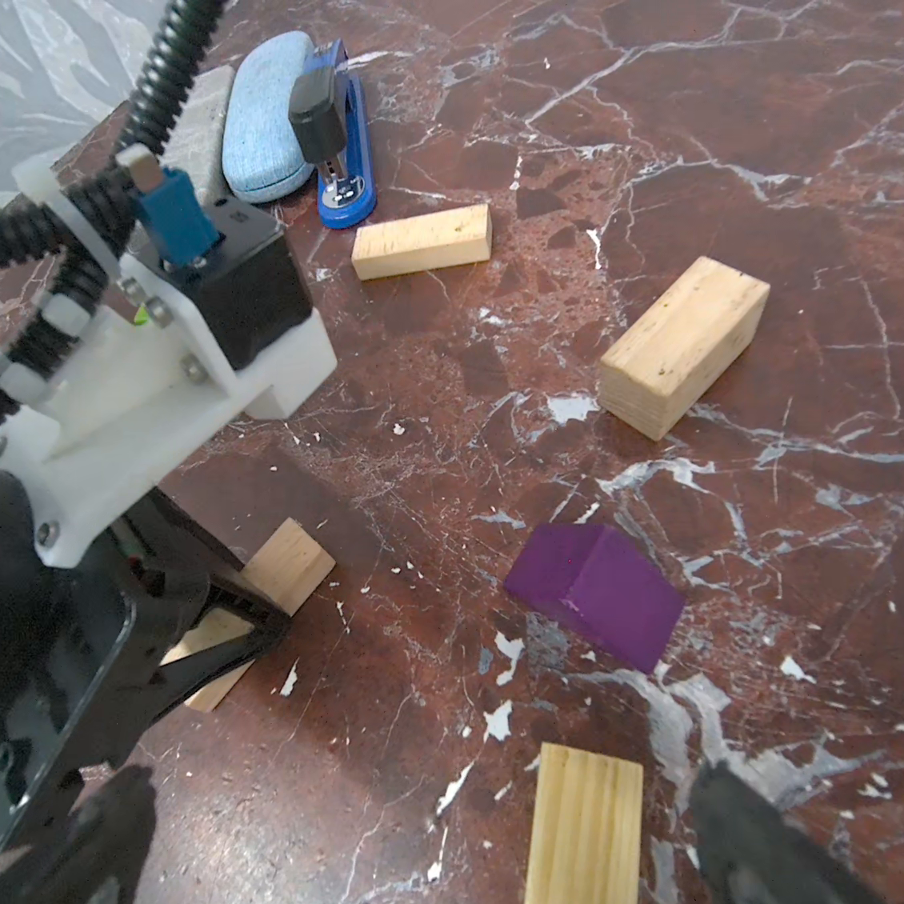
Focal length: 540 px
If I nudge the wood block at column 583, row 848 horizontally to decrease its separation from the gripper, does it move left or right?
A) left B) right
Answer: A)
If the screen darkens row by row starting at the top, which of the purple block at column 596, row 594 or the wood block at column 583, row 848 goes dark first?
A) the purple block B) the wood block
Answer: A)
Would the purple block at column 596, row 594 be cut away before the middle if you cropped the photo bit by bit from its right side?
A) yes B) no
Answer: A)
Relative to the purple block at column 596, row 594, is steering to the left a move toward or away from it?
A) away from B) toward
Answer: A)
